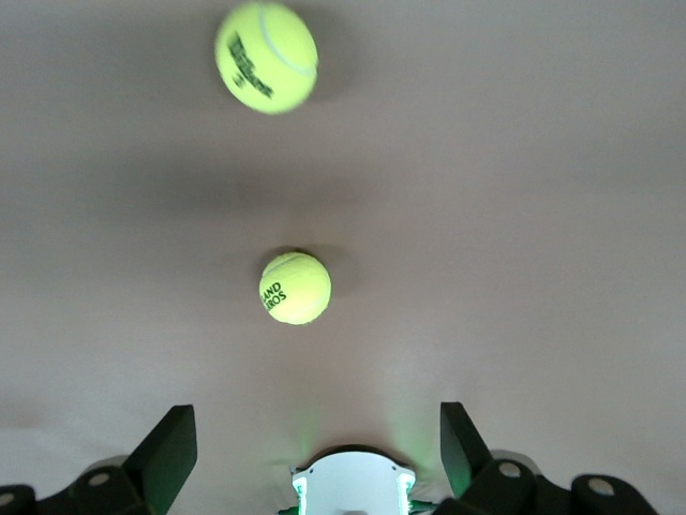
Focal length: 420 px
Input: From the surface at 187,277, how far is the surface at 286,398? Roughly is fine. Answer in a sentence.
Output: The segment joining the surface at 187,277 and the surface at 286,398 has a length of 9 in.
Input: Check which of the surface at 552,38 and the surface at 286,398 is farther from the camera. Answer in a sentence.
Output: Of the surface at 552,38 and the surface at 286,398, the more distant from the viewpoint is the surface at 286,398.
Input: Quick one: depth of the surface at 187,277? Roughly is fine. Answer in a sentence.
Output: Measured from the camera, the surface at 187,277 is 17 in away.
